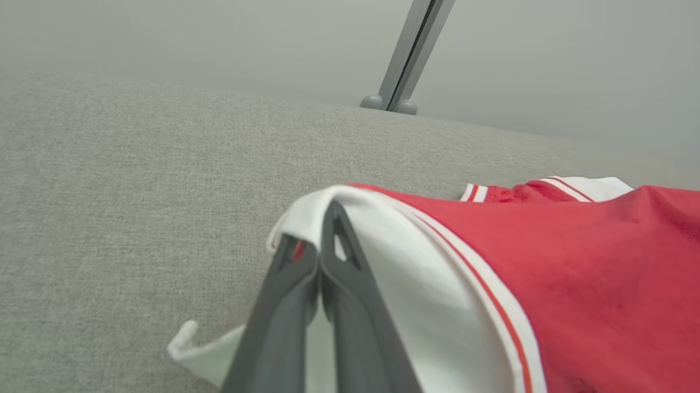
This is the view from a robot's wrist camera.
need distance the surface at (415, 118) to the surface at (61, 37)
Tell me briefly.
Somewhere around 0.533 m.
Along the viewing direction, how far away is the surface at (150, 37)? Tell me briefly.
Estimated at 0.539 m.
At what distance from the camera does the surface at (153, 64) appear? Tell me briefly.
Roughly 0.567 m.
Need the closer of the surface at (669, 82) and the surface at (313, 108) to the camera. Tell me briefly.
It looks like the surface at (313, 108) is nearer.
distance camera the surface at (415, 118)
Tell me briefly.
The depth is 0.394 m.
